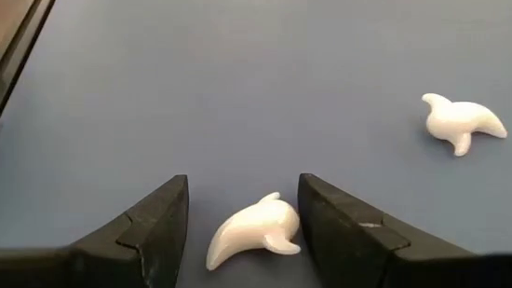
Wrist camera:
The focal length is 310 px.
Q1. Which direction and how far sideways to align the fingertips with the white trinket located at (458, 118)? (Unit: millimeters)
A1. 84 mm right, approximately.

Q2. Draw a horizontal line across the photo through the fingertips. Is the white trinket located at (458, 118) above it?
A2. Yes.

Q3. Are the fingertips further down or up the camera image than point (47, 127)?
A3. In the camera image, the fingertips appear further down.

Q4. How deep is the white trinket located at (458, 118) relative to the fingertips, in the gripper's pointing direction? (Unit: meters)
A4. The white trinket located at (458, 118) is 0.018 m ahead.

